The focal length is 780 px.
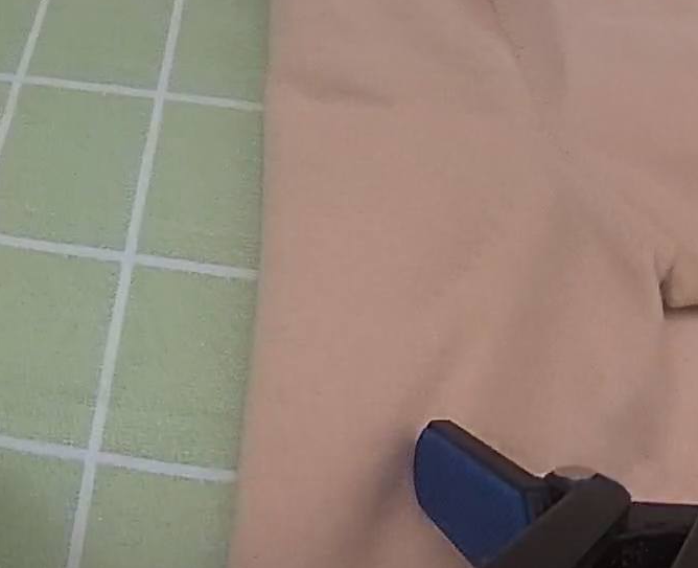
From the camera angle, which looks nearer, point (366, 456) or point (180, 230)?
point (366, 456)

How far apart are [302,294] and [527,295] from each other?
0.056 metres

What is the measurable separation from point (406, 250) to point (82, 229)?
0.076 m

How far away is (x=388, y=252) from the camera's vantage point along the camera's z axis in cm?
17.9

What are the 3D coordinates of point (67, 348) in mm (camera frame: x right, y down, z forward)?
(-61, 15, 163)

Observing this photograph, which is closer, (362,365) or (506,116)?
(362,365)

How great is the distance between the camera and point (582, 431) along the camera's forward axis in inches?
6.85

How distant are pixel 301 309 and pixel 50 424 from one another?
5.9cm

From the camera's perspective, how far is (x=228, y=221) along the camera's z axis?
18.3 centimetres

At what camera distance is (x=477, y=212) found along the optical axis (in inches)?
7.55

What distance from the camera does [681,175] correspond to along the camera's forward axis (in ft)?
0.704

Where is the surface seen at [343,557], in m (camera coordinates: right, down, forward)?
(0.000, 0.055, 0.151)

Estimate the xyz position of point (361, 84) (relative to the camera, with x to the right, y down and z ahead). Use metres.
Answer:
(0.004, -0.050, 0.195)

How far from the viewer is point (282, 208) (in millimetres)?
177

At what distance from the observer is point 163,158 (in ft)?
0.609

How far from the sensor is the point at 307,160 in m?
0.183

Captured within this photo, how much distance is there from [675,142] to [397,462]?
135 mm

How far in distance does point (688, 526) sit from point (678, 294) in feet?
0.366

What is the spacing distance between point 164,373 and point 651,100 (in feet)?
0.552

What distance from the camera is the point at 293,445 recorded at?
15.7 cm

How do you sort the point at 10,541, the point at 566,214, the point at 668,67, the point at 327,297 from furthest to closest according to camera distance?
1. the point at 668,67
2. the point at 566,214
3. the point at 327,297
4. the point at 10,541

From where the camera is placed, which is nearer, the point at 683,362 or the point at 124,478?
the point at 124,478

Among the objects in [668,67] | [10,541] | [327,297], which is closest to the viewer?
[10,541]
